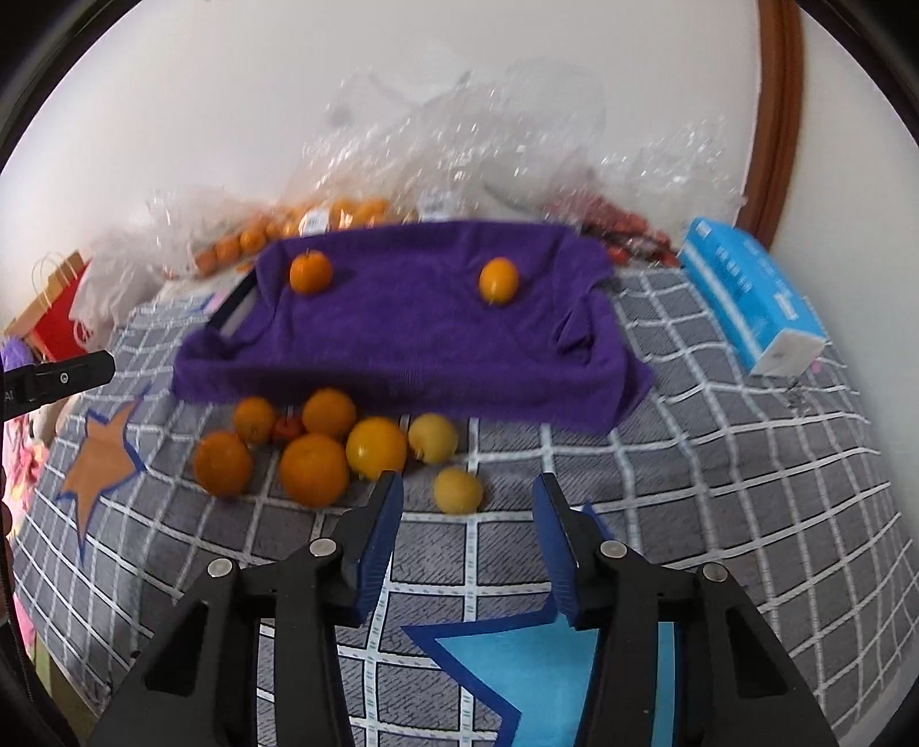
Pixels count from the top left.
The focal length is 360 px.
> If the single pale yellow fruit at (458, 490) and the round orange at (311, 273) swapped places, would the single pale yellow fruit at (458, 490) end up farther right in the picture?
no
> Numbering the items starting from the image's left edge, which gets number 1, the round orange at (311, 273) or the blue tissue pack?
the round orange
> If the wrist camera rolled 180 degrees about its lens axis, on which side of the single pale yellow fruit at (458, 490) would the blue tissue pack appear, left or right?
left
